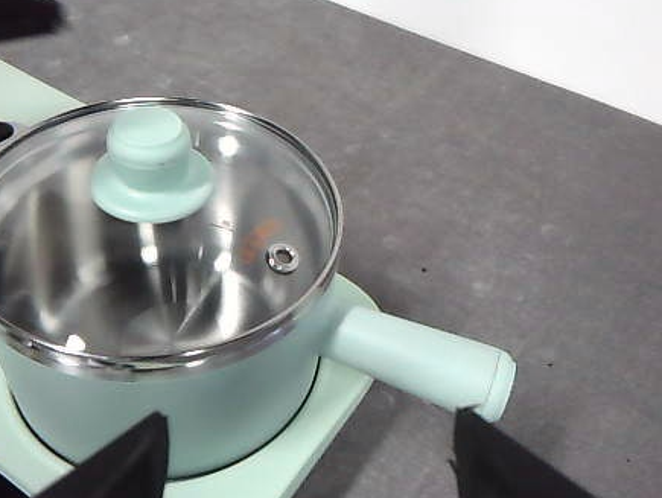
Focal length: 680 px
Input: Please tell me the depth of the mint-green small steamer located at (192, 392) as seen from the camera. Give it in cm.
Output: 25.0 cm
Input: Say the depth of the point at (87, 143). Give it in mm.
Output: 326 mm
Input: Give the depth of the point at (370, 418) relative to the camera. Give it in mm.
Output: 393 mm
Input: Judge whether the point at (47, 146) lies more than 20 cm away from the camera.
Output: Yep
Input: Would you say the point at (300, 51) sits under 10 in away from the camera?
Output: Nope
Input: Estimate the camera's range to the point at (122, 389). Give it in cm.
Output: 24.1 cm
